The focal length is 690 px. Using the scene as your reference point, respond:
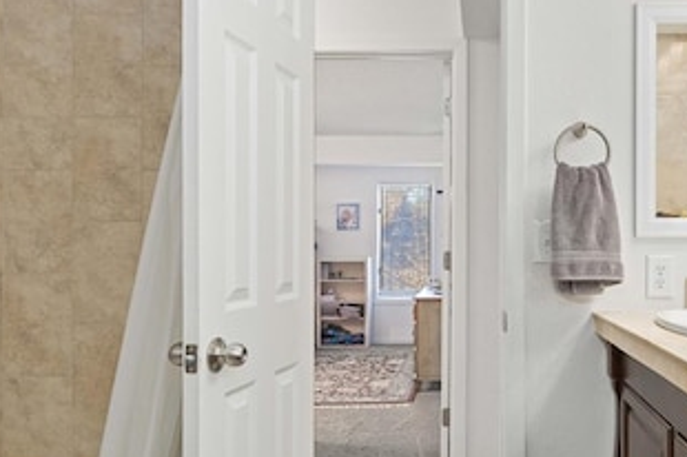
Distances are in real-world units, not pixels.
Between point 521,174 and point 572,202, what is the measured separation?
0.64 ft

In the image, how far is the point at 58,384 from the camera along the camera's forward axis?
7.51 feet

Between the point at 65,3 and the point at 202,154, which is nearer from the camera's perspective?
the point at 202,154

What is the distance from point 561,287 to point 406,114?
4.23m

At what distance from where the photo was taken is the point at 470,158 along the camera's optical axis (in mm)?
3044

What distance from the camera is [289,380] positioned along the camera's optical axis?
1.92 metres

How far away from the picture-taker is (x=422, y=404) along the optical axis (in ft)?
16.2

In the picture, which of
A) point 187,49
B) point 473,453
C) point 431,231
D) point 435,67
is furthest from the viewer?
point 431,231

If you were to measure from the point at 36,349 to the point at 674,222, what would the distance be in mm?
1975

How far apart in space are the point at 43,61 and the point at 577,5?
64.1 inches

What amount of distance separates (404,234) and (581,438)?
20.9 ft

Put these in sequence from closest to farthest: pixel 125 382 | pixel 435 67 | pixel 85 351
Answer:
pixel 125 382, pixel 85 351, pixel 435 67

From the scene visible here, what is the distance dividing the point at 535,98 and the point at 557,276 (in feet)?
1.77

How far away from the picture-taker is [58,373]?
7.52ft

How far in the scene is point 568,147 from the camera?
6.48 feet

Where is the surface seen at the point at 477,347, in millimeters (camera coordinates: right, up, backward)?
(618, -543, -3063)

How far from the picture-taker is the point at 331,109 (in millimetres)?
5865

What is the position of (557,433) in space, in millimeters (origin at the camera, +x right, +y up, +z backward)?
(641, -615, -1960)

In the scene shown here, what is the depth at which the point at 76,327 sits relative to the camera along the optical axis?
90.0 inches

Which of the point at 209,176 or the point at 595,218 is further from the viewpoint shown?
the point at 595,218

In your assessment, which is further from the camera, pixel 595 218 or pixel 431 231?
pixel 431 231

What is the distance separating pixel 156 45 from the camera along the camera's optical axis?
7.41ft

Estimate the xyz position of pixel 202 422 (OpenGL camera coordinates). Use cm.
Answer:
(-27, -39, -145)
